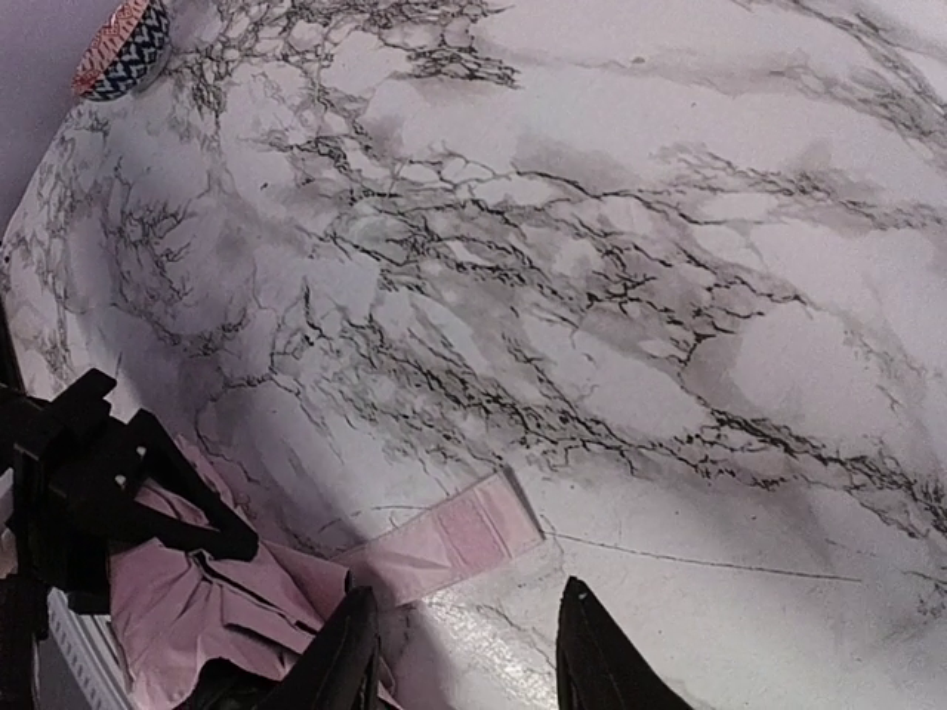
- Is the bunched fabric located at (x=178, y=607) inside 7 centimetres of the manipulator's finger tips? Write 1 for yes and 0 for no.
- 0
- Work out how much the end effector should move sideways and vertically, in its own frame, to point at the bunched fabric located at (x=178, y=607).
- left by 10.4 centimetres, down by 6.1 centimetres
